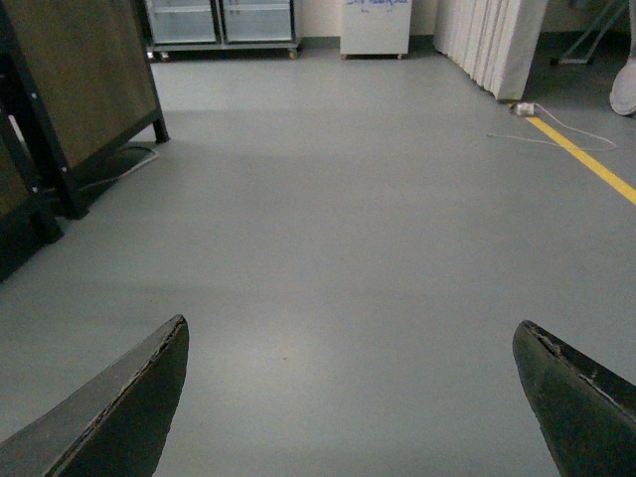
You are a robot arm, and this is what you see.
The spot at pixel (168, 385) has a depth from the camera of 9 cm.
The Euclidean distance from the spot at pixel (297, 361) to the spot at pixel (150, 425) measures 70 cm.
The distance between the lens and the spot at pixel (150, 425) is 8 cm.
